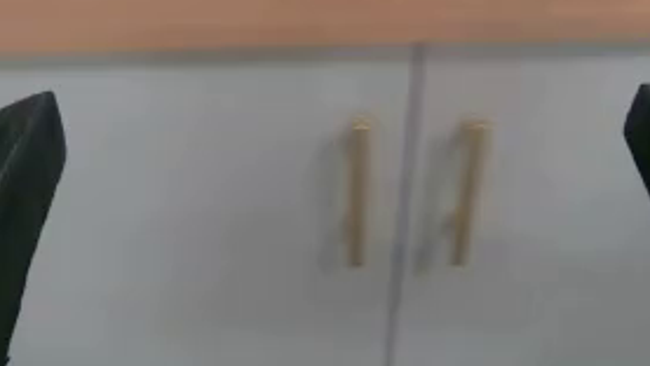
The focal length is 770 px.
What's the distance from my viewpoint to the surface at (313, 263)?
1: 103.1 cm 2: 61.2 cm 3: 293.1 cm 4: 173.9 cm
2: 61.2 cm

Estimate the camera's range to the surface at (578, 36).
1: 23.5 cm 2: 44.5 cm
2: 44.5 cm

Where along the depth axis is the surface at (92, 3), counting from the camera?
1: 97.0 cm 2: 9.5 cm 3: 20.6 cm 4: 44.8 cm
4: 44.8 cm

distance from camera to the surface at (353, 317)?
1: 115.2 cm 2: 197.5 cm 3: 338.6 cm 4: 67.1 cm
4: 67.1 cm

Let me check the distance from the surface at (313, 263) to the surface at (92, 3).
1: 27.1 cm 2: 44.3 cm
1: 27.1 cm

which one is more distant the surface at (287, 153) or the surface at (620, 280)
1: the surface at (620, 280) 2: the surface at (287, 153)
1: the surface at (620, 280)

